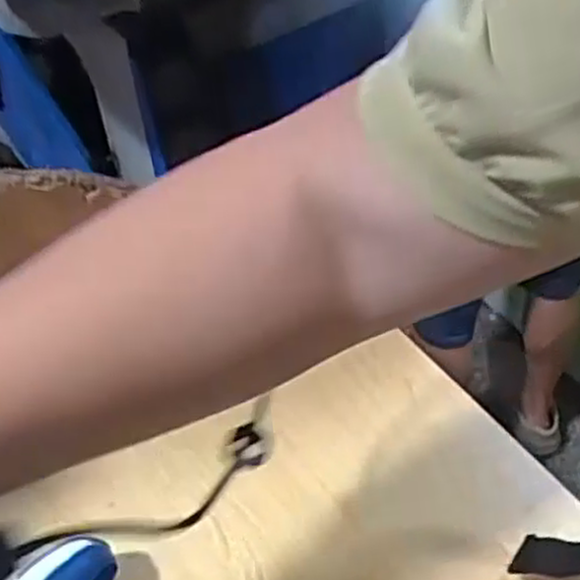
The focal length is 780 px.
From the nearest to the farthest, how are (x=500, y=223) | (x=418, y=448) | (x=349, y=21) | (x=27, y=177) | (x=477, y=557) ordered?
(x=500, y=223) < (x=477, y=557) < (x=418, y=448) < (x=27, y=177) < (x=349, y=21)

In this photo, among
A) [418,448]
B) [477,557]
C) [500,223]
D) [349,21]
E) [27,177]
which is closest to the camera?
[500,223]

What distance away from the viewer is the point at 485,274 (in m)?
0.293

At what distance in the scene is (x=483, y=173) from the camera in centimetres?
25.7

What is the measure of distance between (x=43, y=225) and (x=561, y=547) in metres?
0.481

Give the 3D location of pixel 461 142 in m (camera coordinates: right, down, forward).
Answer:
(0.055, -0.047, 0.252)

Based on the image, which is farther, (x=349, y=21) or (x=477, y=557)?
(x=349, y=21)

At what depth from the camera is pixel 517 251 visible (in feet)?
0.921

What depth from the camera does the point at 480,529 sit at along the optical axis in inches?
21.41

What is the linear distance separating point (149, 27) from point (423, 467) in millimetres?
672

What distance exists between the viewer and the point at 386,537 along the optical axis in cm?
54.4

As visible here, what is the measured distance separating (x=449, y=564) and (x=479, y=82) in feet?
1.271

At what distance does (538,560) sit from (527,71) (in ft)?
1.164

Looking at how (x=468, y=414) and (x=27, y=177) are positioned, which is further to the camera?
(x=27, y=177)

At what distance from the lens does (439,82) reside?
0.833ft

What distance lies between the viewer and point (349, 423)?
597 millimetres

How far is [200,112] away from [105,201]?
0.581m

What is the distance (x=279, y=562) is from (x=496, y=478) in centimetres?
17.6

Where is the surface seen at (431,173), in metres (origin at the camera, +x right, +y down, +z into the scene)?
(0.049, -0.039, 0.268)

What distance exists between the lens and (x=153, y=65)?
42.91 inches

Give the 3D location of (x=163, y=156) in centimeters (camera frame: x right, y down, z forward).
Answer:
(-19.1, -20.4, 125.7)

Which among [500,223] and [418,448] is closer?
[500,223]

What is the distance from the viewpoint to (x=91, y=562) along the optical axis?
1.567 ft
